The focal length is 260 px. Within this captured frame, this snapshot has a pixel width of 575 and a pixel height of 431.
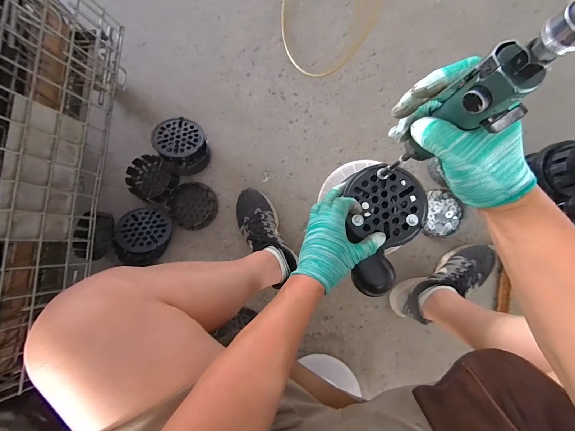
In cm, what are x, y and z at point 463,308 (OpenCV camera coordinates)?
(34.7, 18.4, 51.4)

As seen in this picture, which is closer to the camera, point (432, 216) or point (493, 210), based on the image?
point (493, 210)

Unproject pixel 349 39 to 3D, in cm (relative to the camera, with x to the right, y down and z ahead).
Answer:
(18.2, -51.4, 76.1)

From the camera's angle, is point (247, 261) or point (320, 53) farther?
point (320, 53)

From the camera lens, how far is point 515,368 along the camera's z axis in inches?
13.73

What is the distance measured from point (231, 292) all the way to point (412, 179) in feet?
1.180

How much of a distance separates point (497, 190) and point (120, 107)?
0.905 meters

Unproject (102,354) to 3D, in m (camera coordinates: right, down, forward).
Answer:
(-0.181, 0.136, 0.255)

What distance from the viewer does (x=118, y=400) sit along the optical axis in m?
0.257

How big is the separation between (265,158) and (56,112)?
457mm

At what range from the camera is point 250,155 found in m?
0.762

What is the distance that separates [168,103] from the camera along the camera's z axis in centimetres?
78.2

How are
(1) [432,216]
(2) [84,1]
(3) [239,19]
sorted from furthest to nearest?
1. (3) [239,19]
2. (1) [432,216]
3. (2) [84,1]

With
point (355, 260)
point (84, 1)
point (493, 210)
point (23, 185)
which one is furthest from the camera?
point (84, 1)

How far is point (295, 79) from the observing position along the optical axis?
2.518ft

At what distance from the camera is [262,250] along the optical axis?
59.1 cm

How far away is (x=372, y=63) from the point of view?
76.8 cm

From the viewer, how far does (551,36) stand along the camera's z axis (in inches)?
5.95

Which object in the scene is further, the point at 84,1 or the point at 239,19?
the point at 239,19

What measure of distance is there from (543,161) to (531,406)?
1.990 feet

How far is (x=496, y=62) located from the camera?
183 mm

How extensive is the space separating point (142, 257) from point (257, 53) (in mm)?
671

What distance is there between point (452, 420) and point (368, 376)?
1.298ft
